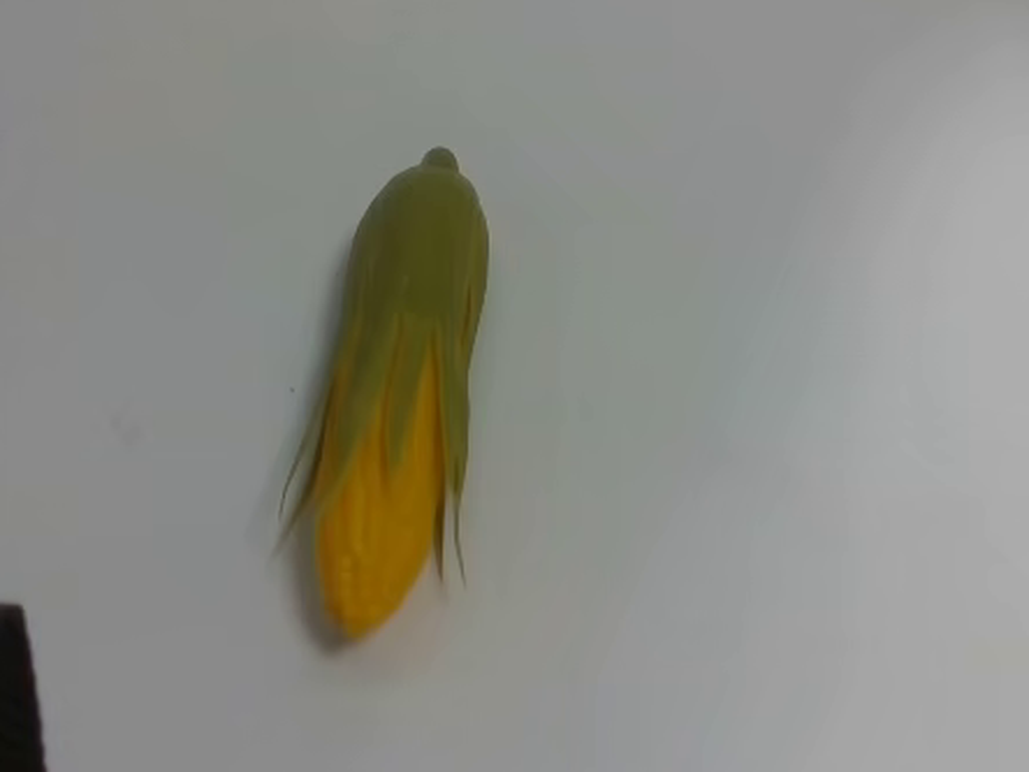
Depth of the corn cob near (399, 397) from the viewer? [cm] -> 44.5
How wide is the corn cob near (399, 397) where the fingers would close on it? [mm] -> 49
